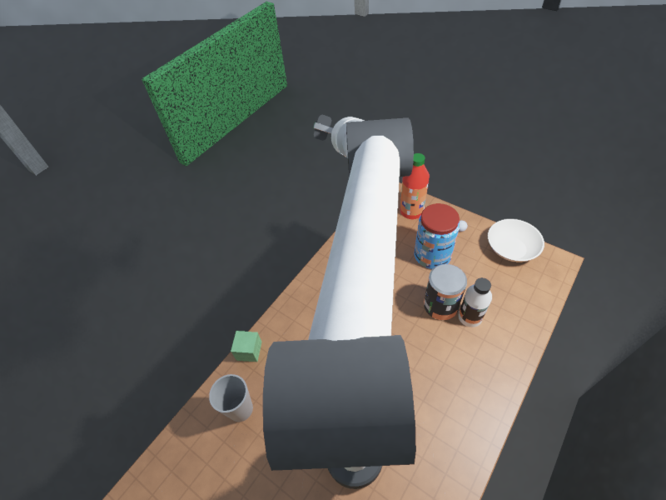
Can you tell how far the block at pixel <246, 346> is from the camera?
=> 0.850 meters
Okay, the surface at <162, 262> versus the cup at pixel <231, 397>: which one's closer to the camera?
=> the cup at pixel <231, 397>
Tell me how far into the scene the bottle at pixel <475, 302> sits, measured from the camera.
=> 0.822 meters
Is the can at pixel <444, 291> nearer to the point the photo was taken from than the surface at <405, 124>?
=> no
